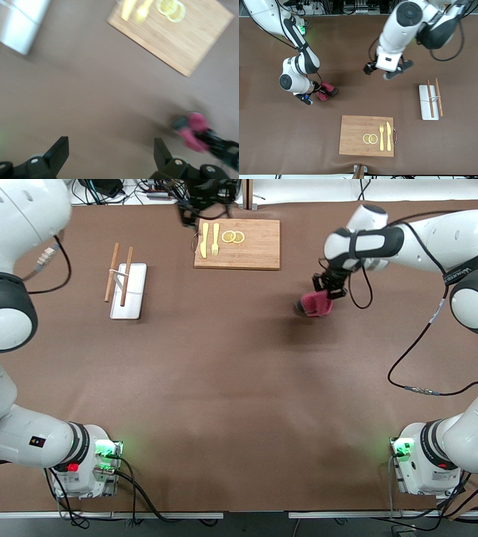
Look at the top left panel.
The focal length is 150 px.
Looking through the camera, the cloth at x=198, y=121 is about 0.488 metres away.
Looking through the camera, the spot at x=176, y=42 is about 0.480 metres away.
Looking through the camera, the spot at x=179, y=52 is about 0.492 metres away.
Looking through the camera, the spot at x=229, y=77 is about 0.534 metres away.
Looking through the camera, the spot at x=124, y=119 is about 0.561 metres away.
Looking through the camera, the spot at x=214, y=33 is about 0.479 metres away.
